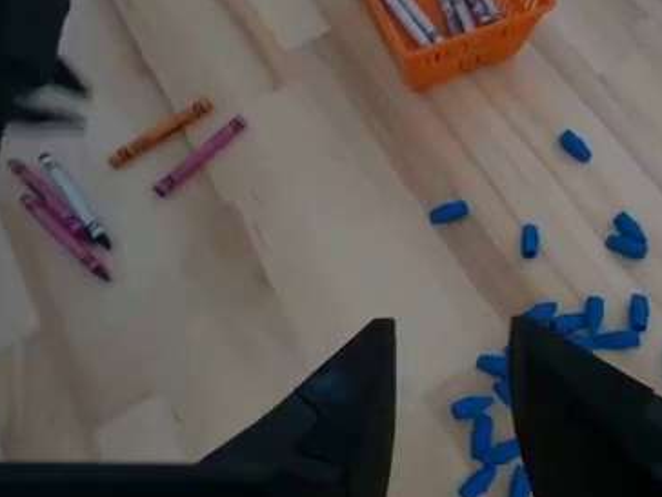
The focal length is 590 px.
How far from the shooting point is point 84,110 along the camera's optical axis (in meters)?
0.455

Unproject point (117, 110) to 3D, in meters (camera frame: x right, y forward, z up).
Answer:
(-0.156, 0.452, 0.102)

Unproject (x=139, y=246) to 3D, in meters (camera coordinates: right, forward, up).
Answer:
(-0.126, 0.409, 0.001)

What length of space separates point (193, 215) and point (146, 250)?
0.124 feet

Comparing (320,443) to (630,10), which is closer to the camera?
(320,443)

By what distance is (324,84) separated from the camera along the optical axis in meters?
0.438

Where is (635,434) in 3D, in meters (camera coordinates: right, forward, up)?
(0.033, 0.062, -0.020)

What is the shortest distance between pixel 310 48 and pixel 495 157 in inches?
6.51

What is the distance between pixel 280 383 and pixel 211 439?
0.051 metres

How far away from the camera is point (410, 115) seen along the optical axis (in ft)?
1.378

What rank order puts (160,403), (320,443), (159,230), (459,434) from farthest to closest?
1. (159,230)
2. (160,403)
3. (459,434)
4. (320,443)

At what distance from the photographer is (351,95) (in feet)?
1.418

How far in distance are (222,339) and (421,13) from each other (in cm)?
27.6

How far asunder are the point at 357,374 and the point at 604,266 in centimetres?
33.1

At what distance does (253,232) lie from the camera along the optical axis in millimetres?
403

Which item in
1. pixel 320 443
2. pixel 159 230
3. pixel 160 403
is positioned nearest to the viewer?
pixel 320 443

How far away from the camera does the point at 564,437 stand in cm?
7.6

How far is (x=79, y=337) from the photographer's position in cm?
39.2

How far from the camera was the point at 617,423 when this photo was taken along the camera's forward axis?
0.211ft

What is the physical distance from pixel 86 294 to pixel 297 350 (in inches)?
5.71

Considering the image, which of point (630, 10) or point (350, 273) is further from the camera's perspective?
point (630, 10)

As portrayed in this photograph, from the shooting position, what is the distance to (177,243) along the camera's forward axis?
1.335 feet

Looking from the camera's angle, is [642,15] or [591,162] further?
[642,15]
